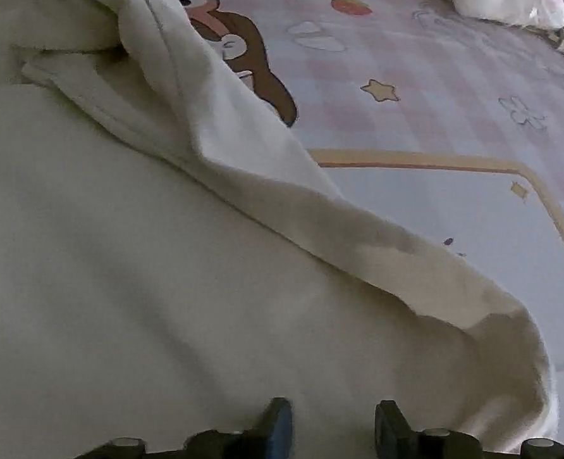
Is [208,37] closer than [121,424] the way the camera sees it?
No

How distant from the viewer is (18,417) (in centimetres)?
14.2

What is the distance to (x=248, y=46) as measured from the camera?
30.8 cm

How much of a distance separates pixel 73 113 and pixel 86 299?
0.358ft

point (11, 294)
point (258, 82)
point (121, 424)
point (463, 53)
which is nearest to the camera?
point (121, 424)

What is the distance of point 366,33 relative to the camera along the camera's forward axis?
35.1 centimetres

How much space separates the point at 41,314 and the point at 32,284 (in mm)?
15

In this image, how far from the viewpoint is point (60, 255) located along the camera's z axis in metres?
0.185

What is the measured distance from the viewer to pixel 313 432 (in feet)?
0.449

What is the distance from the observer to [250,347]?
16.5cm

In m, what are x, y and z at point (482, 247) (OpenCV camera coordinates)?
(0.101, 0.007, 0.225)

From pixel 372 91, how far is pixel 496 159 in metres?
0.091

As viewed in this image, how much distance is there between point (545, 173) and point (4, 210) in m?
0.316

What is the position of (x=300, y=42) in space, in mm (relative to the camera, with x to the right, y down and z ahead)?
(10, -135, 322)

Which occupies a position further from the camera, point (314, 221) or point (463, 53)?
point (463, 53)

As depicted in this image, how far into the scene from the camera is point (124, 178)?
207 mm

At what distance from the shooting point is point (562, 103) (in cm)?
35.4

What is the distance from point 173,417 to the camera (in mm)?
152

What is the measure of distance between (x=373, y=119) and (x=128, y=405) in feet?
0.681

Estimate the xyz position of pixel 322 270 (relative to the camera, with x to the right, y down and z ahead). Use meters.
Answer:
(0.015, 0.015, 0.173)

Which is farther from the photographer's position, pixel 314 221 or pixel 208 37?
pixel 208 37

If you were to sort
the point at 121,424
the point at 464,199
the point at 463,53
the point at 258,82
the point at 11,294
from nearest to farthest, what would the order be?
the point at 121,424, the point at 11,294, the point at 464,199, the point at 258,82, the point at 463,53

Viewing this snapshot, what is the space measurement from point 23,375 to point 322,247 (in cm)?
12.3
